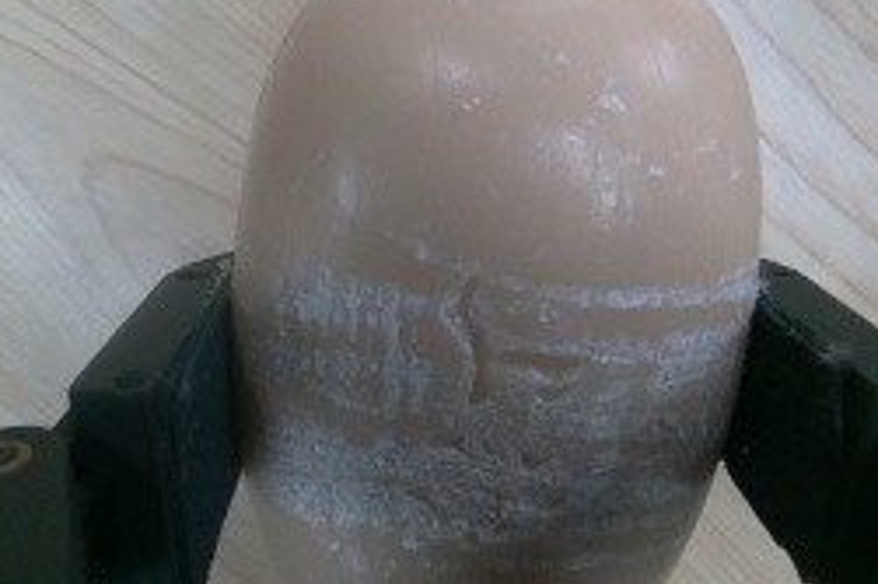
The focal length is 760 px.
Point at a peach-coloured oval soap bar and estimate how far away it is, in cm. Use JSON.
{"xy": [498, 267], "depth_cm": 6.0}
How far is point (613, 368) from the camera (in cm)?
6.4
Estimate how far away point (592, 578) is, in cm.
7.3
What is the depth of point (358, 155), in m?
0.060
